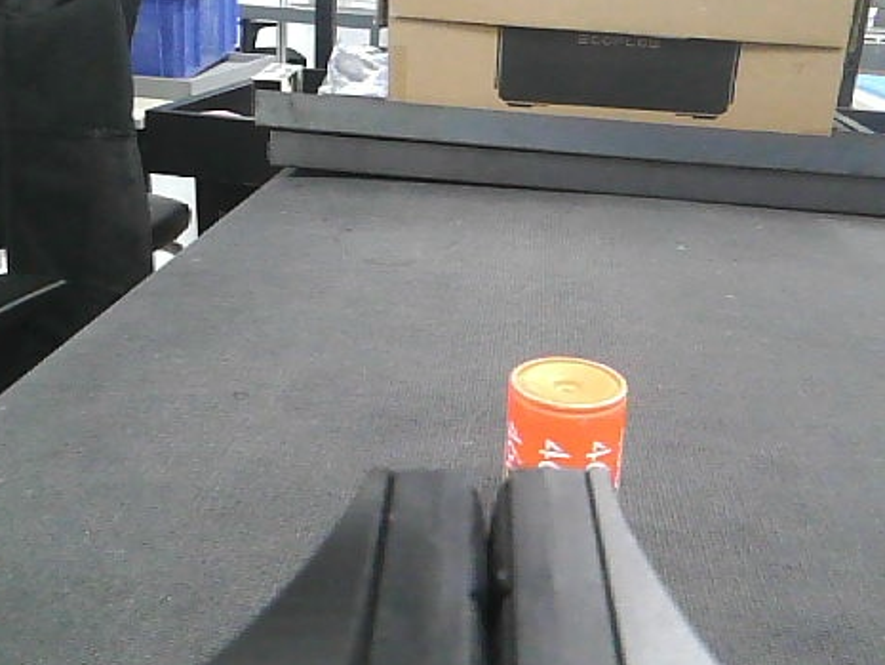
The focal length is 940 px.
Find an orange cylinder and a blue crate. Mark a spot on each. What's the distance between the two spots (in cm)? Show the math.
Orange cylinder: at (566, 423), depth: about 33.5 cm
Blue crate: at (183, 21), depth: about 151.0 cm
Offset across the image: about 66.6 cm
Depth offset = 151.0 - 33.5 = 117.5 cm
Straight-line distance = sqrt(offset across the image^2 + depth offset^2) = sqrt(66.6^2 + 117.5^2) = 135.1 cm
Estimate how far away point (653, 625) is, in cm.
8.2
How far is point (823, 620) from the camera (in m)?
0.356
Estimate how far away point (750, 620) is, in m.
0.352
